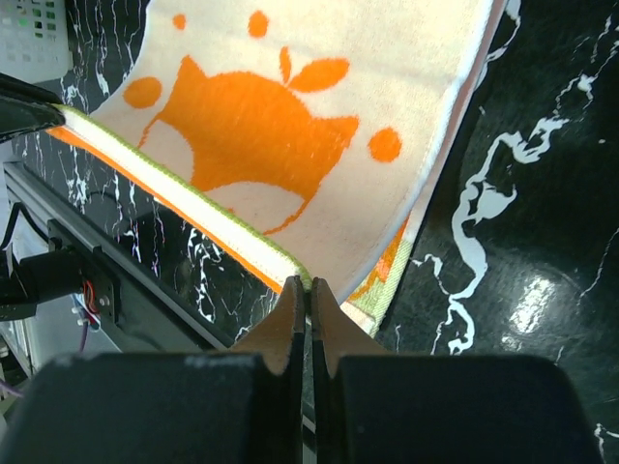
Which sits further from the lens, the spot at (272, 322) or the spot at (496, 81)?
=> The spot at (496, 81)
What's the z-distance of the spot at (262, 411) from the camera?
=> 4.0 cm
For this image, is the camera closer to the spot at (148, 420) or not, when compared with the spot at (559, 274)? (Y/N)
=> Y
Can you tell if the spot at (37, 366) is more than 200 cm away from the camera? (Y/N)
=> N
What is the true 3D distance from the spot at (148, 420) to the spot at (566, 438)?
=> 3.4 cm
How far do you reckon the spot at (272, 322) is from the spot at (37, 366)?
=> 104.4 cm
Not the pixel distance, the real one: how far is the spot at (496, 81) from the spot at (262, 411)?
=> 17.9 cm
